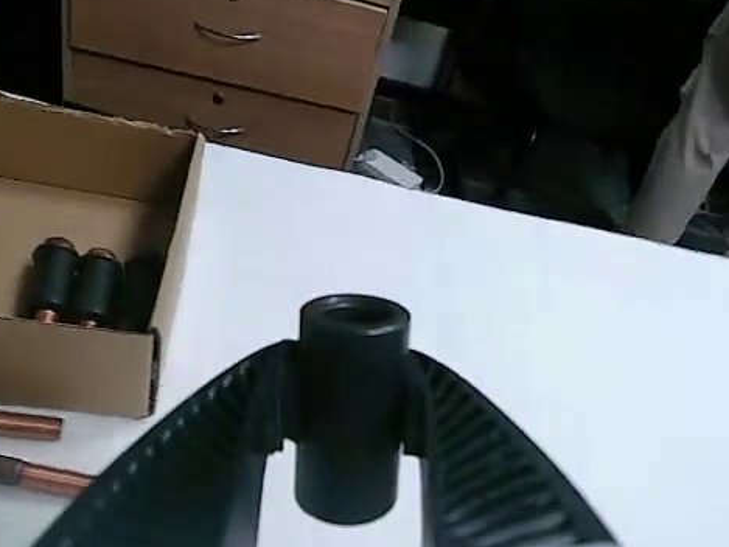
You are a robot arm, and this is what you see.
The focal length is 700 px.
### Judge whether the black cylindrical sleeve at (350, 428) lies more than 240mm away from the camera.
no

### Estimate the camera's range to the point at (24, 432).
264mm

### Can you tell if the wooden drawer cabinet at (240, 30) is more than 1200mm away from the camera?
no

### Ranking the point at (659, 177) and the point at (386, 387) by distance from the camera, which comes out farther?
the point at (659, 177)

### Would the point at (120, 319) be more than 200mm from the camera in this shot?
yes

